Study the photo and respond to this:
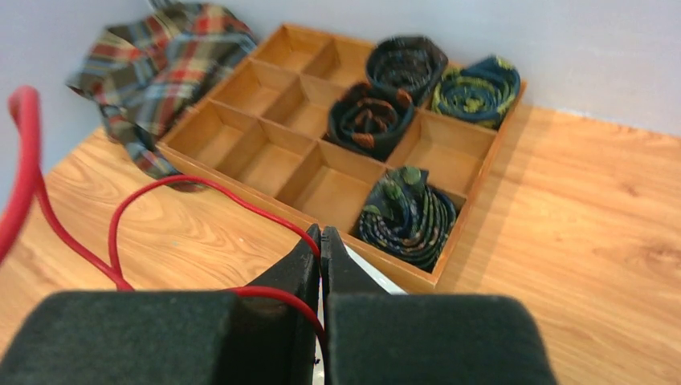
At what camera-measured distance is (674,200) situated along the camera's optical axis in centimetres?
32.7

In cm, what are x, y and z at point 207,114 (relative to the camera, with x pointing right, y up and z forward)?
(-16.8, 9.8, 44.4)

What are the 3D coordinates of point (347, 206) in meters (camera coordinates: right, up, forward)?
(0.011, -0.018, 0.378)

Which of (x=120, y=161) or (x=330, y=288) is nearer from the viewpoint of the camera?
(x=330, y=288)

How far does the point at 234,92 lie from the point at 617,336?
0.481 metres

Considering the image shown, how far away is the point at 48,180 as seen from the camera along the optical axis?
0.505 m

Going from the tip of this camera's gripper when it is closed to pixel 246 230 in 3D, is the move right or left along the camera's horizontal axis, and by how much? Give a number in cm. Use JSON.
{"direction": "left", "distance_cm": 9.8}

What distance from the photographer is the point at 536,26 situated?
13.76 inches

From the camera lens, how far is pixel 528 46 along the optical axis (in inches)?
14.51

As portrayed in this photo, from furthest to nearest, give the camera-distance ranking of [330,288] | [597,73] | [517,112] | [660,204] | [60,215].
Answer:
[60,215], [517,112], [597,73], [660,204], [330,288]

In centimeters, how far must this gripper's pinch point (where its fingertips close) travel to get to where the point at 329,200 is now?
23.8

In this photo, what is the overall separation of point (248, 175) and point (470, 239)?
26.3cm

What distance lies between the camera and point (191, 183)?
437 mm

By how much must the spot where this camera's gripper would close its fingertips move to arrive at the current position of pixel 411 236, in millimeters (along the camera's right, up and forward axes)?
(69, -20, 146)

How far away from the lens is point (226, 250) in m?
0.385

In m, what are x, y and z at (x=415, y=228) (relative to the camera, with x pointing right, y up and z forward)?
(0.067, -0.033, 0.296)

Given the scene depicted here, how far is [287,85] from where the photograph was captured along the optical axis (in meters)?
0.464

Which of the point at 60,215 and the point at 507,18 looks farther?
the point at 60,215

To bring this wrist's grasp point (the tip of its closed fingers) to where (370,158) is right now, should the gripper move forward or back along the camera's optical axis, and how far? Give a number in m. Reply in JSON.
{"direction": "forward", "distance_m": 0.203}

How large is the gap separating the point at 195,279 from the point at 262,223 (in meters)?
0.092

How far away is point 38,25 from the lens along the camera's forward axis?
488 millimetres

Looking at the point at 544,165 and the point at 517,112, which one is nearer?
the point at 544,165

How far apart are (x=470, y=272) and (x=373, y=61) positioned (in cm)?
25.8

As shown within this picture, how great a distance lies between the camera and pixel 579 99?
1.264 ft

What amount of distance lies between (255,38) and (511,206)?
0.469 m

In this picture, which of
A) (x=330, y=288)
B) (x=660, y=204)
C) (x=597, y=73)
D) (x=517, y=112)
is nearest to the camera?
(x=330, y=288)

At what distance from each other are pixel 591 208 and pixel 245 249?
14.08 inches
